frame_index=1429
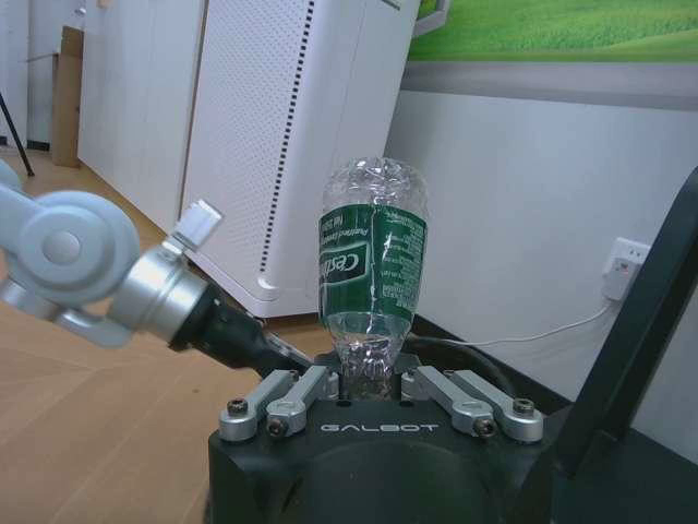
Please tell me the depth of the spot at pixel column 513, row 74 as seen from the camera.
103.3 cm
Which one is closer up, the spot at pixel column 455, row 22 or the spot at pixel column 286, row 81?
the spot at pixel column 286, row 81
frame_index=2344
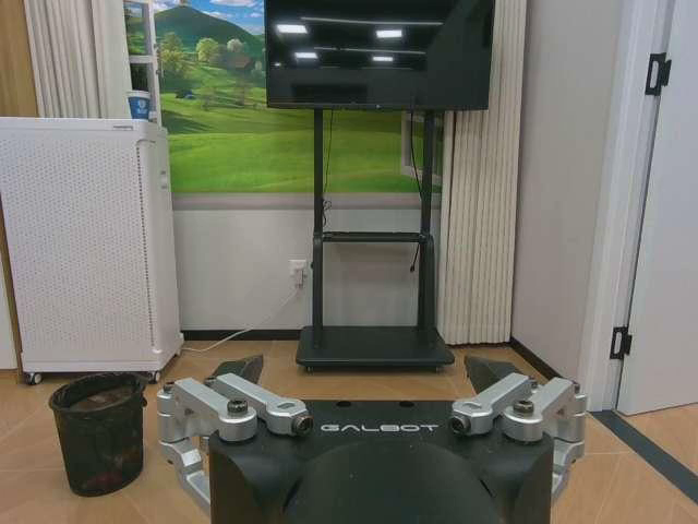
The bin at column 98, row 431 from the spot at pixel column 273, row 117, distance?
150.9 cm
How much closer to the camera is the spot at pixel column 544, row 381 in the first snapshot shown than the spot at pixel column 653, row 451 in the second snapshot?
36.3 cm
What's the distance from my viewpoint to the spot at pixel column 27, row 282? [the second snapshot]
164.9 cm
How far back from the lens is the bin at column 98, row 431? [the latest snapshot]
108.6 cm
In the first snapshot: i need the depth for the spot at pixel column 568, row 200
94.1 cm
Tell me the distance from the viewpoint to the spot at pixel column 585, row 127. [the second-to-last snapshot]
91.5 cm
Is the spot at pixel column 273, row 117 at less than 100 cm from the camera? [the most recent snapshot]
no
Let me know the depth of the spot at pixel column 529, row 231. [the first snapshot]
100.8 cm
